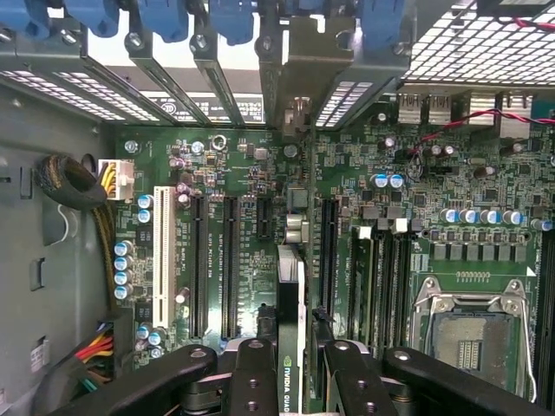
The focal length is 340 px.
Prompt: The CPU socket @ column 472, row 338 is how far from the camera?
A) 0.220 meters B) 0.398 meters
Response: A

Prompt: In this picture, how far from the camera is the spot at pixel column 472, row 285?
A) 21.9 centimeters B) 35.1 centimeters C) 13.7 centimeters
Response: A

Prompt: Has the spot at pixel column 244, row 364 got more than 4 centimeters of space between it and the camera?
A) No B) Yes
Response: B

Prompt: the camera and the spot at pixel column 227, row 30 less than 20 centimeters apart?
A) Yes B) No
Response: A

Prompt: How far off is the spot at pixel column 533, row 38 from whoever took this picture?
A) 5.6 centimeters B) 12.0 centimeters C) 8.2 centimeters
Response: B

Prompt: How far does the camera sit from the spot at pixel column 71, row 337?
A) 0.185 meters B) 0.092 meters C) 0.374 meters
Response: A

